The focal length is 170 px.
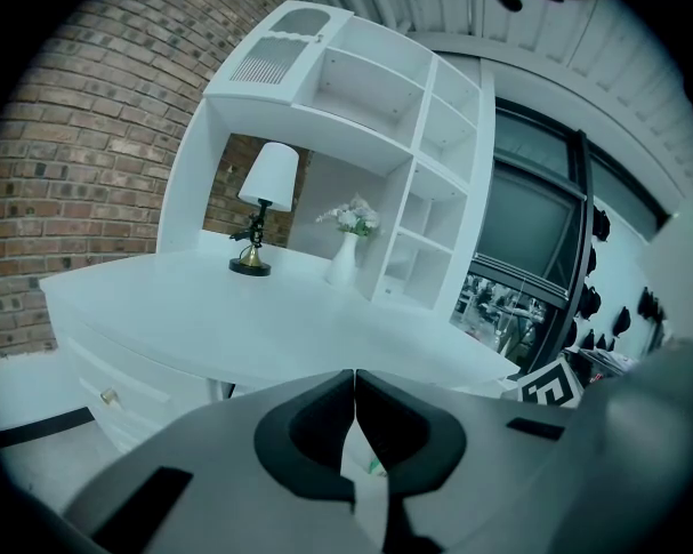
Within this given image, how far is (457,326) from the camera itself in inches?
42.57

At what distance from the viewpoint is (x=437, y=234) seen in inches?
26.62

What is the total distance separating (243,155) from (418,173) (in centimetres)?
82.6

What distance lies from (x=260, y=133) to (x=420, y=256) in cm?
86.2

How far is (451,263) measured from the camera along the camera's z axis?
23.29 inches

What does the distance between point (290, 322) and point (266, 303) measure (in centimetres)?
8.2

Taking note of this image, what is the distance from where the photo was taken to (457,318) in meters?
1.07

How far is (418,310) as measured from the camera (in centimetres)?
59.9

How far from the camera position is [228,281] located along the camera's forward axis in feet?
1.25

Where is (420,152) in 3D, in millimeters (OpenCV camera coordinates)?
(241, -414, 475)

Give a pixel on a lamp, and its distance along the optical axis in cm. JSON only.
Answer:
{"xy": [264, 207], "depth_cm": 47.3}

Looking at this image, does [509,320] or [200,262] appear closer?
[200,262]

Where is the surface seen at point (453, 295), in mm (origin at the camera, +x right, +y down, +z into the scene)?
(520, 86, 752)

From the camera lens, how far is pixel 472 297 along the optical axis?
40.17 inches

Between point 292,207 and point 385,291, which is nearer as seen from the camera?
point 385,291

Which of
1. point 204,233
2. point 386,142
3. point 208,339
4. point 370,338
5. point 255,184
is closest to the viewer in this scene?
point 208,339

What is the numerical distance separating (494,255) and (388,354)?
3.977 ft

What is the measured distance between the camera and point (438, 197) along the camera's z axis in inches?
25.83
